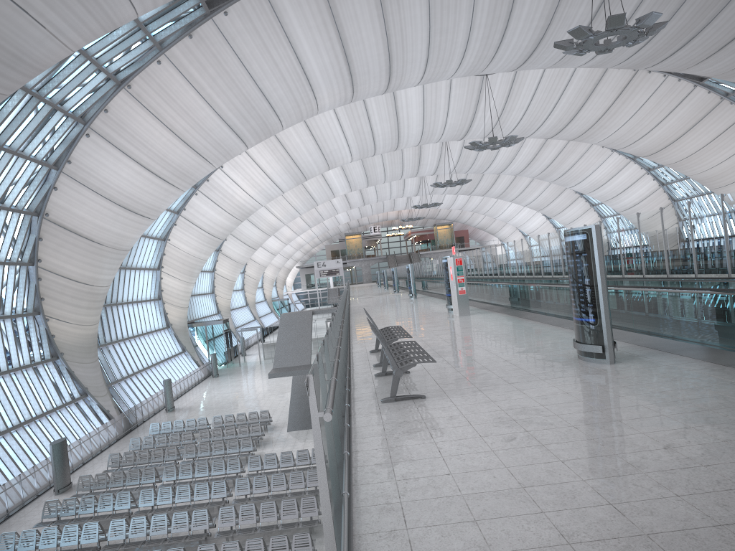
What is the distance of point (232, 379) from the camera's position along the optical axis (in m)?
46.5

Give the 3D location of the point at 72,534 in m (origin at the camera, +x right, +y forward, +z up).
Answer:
(-7.78, 16.82, -6.84)

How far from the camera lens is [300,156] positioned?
46.9 m

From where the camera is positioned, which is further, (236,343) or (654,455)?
(236,343)

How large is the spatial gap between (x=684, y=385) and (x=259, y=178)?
42523 millimetres

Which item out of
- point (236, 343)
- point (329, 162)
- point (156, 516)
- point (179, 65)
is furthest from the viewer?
point (236, 343)

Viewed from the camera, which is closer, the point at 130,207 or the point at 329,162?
the point at 130,207

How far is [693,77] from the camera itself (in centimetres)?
4372

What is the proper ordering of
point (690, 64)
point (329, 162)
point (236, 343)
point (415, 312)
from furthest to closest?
point (236, 343), point (329, 162), point (690, 64), point (415, 312)

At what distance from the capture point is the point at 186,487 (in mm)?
19024

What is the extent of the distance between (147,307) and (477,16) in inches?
1184

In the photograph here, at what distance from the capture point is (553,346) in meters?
10.8

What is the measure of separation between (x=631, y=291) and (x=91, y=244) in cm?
2636

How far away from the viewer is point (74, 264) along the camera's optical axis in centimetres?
2983

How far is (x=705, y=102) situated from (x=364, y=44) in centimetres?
2957

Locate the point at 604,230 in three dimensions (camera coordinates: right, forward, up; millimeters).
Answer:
(5469, 14675, 1034)

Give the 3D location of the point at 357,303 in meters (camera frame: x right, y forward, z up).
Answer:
(-0.55, 35.99, -1.60)

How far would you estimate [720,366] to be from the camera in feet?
24.8

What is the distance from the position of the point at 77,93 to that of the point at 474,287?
1656cm

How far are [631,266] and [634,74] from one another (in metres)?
35.8

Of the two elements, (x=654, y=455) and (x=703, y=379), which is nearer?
(x=654, y=455)

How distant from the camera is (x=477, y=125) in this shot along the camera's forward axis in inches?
1938

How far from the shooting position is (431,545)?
11.7 ft
